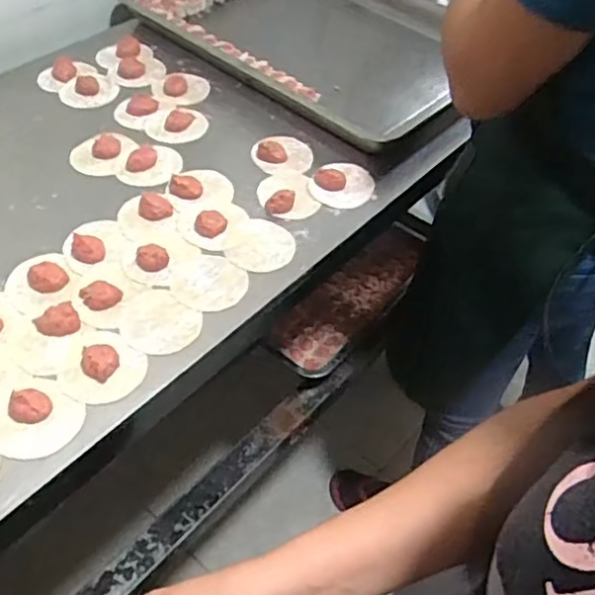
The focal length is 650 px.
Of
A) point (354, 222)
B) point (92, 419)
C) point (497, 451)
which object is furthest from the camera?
point (354, 222)

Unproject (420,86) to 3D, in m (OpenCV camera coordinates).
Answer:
(0.192, -0.330, 0.987)

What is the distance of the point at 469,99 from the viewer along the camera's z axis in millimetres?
665

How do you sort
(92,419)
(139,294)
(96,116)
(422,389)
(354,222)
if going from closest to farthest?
(92,419) → (139,294) → (354,222) → (96,116) → (422,389)

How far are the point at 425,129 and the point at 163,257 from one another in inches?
15.61

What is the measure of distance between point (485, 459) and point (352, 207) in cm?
47.3

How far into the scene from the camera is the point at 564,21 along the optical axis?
0.488 meters

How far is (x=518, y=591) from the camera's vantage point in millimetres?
226

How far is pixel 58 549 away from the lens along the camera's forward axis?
1307 millimetres

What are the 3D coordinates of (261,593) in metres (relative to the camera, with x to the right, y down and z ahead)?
(-0.019, 0.159, 0.359)

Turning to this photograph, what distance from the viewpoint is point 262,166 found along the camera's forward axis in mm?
857

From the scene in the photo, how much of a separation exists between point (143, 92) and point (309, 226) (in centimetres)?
37.4

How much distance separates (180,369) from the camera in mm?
652

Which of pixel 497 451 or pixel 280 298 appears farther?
pixel 280 298

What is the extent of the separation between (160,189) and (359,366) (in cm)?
44.6

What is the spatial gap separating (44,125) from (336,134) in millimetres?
421

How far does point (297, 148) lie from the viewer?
0.873 meters

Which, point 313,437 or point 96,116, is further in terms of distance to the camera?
point 313,437

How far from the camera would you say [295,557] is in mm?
370

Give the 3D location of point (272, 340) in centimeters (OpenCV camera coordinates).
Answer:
(-4.1, 7.0, 107.4)

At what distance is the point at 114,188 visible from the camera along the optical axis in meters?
0.818

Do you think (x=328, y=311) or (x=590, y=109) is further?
(x=328, y=311)

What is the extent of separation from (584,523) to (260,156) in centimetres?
71.0
